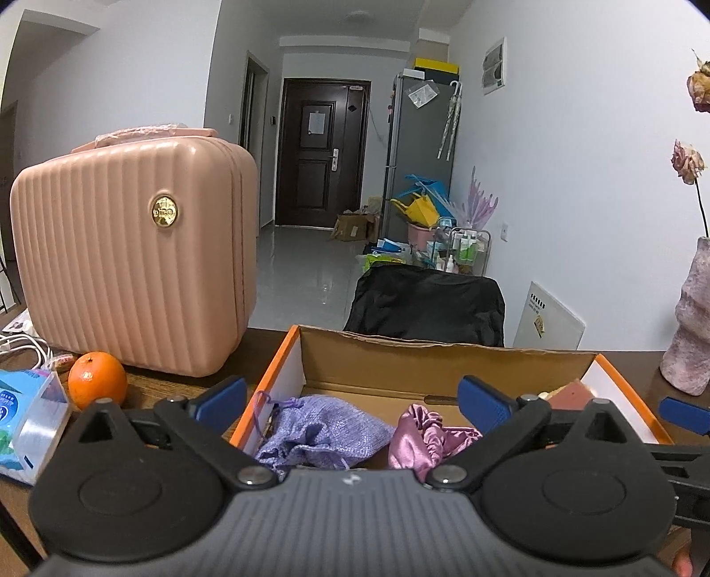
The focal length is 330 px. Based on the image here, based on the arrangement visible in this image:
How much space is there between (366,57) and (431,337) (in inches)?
162.64

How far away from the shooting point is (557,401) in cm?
19.6

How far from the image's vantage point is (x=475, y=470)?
0.061m

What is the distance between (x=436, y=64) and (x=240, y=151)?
9.600 feet

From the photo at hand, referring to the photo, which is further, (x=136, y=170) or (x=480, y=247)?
(x=480, y=247)

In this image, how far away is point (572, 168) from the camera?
0.980m

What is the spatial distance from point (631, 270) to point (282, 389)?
3.193ft

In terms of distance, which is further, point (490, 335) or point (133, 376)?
point (490, 335)

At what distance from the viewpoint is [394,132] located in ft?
8.172

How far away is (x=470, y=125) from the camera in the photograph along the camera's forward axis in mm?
2126

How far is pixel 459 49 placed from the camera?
228.5 centimetres

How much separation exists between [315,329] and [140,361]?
0.189 metres

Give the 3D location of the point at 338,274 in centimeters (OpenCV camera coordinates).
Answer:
(-13.1, -20.8, 298.1)

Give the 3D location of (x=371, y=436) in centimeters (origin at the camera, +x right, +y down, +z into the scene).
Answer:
(1.3, 9.9, 22.2)

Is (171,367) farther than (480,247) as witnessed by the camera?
No

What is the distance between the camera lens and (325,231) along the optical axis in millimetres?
4433

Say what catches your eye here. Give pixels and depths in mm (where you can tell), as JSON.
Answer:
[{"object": "blue tissue pack", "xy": [27, 417]}, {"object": "lilac pouch", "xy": [317, 428], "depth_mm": 180}, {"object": "shiny pink satin scrunchie", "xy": [422, 437], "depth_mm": 196}, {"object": "pink ribbed suitcase", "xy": [133, 258], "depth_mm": 244}, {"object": "open cardboard box", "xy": [444, 362], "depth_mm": 304}]

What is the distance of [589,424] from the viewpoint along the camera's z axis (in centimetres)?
7.0
